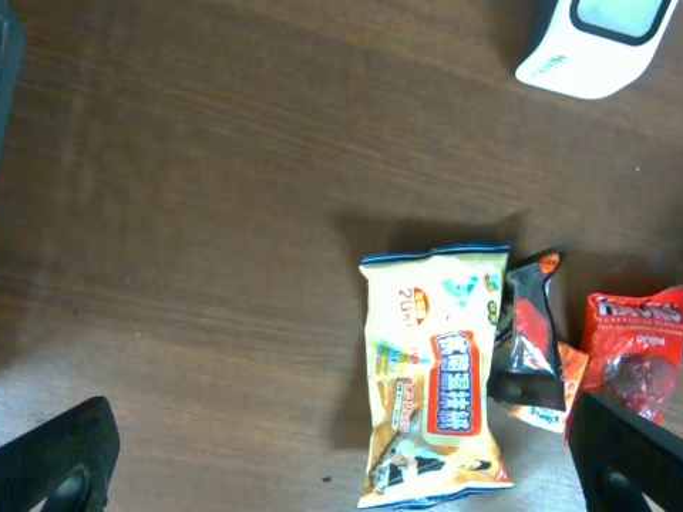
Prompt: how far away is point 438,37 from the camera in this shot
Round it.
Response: 39 centimeters.

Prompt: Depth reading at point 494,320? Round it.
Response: 37 centimeters.

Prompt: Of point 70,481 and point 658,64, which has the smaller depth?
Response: Point 70,481.

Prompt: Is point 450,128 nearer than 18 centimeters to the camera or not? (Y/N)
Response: N.

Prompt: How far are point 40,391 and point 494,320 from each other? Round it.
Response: 37 centimeters.

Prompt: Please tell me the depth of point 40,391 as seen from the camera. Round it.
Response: 38 centimeters.

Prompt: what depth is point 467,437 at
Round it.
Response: 35 centimeters.

